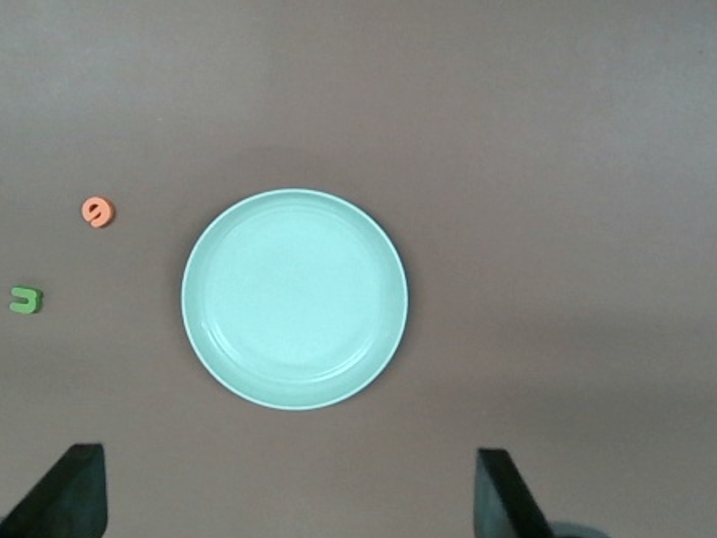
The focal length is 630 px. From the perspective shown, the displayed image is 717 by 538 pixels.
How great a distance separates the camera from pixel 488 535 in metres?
0.139

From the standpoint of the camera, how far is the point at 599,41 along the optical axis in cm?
53.9

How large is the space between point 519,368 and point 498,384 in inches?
0.96

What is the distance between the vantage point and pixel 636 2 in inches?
21.02

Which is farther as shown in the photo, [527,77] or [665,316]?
[665,316]

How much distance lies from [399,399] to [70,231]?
339mm

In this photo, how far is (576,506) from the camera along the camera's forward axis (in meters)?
0.613

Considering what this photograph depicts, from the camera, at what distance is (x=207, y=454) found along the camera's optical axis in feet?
1.974

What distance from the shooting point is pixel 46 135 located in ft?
1.799

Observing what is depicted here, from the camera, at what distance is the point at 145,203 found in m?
0.560

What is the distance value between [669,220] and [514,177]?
5.67 inches

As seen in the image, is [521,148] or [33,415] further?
[33,415]

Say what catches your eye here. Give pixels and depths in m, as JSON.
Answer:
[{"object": "green plate", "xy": [295, 299], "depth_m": 0.571}]

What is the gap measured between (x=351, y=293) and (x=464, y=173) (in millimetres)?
146

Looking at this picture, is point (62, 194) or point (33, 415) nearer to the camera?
point (62, 194)

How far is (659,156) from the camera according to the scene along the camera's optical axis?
557mm

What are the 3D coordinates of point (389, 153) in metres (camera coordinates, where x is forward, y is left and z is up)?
(0.554, -0.027, 0.102)

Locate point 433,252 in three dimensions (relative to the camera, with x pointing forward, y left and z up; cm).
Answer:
(56.9, -6.7, 1.5)
